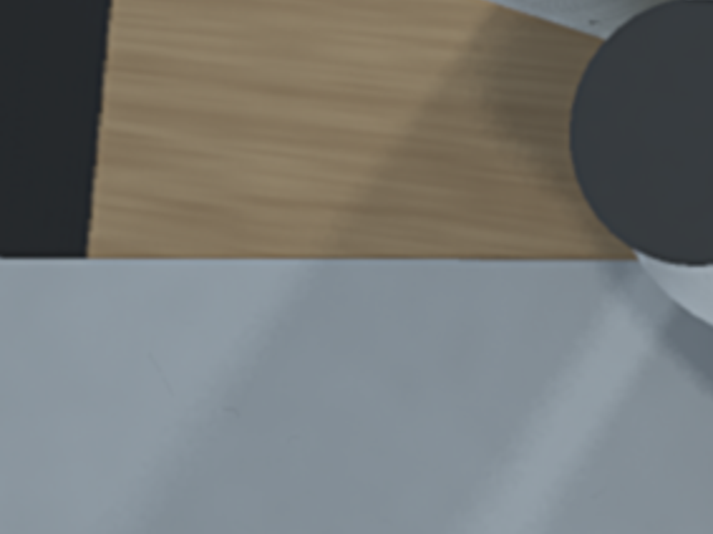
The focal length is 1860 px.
### How far away from the viewer does the surface at (638, 517) sit?
Options: 54.5 cm | 79.2 cm | 115.0 cm | 37.5 cm
37.5 cm

### What depth does the camera see the surface at (479, 331) at?
Options: 20.8 cm | 38.9 cm
38.9 cm

### Please compute the straight-line distance between the surface at (479, 331) and the surface at (210, 79).
Options: 8.4 cm | 12.1 cm | 5.8 cm | 4.0 cm
8.4 cm

### In terms of depth, which comes first from the camera: the surface at (678, 290) or the surface at (210, 79)?
Options: the surface at (678, 290) | the surface at (210, 79)
the surface at (678, 290)

### Could you estimate how far the surface at (520, 306) is from the camera?
Options: 19.7 cm | 38.5 cm | 75.3 cm | 10.1 cm
38.5 cm

### Not the pixel distance, the real one: how far is the surface at (520, 306) from the surface at (678, 290)?
Options: 13.7 cm | 8.0 cm | 23.3 cm
13.7 cm

